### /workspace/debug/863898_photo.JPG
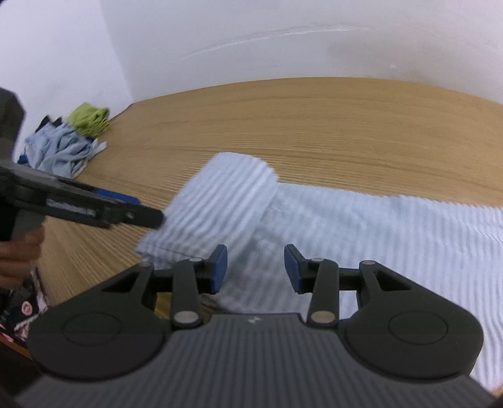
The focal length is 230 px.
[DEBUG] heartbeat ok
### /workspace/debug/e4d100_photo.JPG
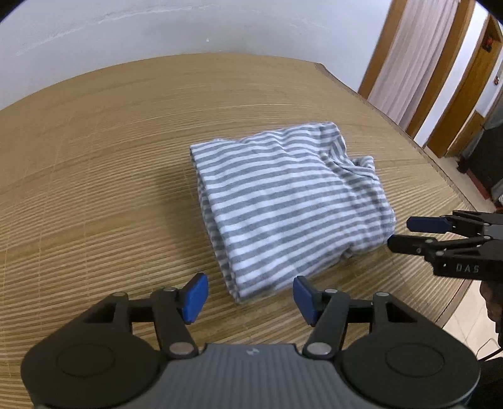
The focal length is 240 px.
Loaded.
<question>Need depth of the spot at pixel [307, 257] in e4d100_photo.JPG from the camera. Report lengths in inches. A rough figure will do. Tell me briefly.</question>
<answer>7 in, roughly.</answer>
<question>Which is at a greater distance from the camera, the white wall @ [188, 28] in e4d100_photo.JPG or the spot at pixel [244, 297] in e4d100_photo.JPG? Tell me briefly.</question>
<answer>Probably the white wall @ [188, 28] in e4d100_photo.JPG.</answer>
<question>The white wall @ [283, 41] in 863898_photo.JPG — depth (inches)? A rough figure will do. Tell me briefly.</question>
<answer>Maybe 22 in.</answer>
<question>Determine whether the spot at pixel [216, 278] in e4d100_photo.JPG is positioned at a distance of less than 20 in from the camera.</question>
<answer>Yes.</answer>
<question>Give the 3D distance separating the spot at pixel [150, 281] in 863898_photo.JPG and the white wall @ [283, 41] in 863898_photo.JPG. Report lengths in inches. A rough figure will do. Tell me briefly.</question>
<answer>The distance is about 29 in.</answer>
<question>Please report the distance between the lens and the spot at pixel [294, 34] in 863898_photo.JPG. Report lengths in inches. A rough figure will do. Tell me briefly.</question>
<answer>Roughly 21 in from the viewpoint.</answer>
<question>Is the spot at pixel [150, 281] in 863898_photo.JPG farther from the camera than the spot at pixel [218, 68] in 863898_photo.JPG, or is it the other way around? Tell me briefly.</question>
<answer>The spot at pixel [218, 68] in 863898_photo.JPG, it's more distant.</answer>
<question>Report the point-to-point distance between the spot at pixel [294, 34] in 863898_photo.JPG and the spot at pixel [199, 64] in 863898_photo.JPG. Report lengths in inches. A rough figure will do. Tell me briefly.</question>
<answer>Estimated: 14 in.</answer>
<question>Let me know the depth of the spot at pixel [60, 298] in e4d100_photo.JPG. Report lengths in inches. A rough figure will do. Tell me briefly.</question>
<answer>It's roughly 6 in from the lens.</answer>
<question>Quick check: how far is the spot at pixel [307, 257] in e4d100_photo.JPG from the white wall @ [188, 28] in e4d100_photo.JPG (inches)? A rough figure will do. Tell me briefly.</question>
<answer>About 28 in apart.</answer>
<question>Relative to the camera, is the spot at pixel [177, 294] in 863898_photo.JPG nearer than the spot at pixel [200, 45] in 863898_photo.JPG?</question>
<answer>Yes.</answer>
